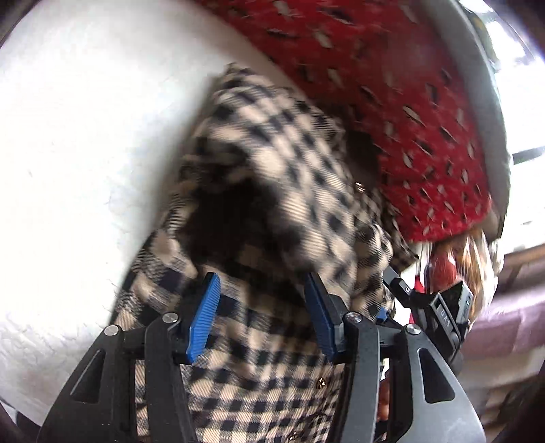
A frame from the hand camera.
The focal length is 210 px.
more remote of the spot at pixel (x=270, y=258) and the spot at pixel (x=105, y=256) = the spot at pixel (x=270, y=258)
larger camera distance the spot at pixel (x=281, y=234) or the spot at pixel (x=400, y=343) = the spot at pixel (x=281, y=234)
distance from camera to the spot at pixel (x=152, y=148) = 129mm
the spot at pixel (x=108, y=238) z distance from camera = 104mm
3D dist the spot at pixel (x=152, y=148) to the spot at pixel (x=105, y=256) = 81mm
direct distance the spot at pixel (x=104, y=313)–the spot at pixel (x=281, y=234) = 126mm
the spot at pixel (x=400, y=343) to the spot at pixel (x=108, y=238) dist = 162mm
